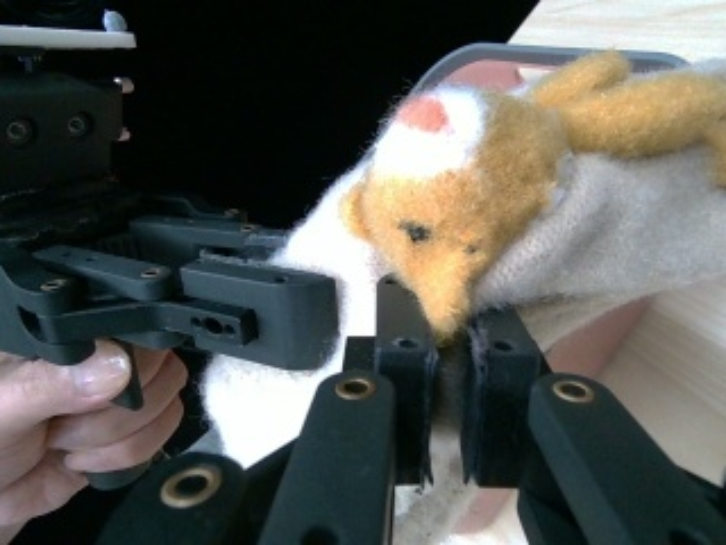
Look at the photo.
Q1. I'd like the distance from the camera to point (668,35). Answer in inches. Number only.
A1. 13.1

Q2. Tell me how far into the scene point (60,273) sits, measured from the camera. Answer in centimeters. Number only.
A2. 13.3

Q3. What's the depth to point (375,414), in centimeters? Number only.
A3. 6.3

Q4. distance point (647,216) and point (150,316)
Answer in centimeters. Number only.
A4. 11.2

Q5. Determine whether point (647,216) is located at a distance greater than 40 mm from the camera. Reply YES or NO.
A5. YES

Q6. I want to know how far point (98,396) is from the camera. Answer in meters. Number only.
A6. 0.144

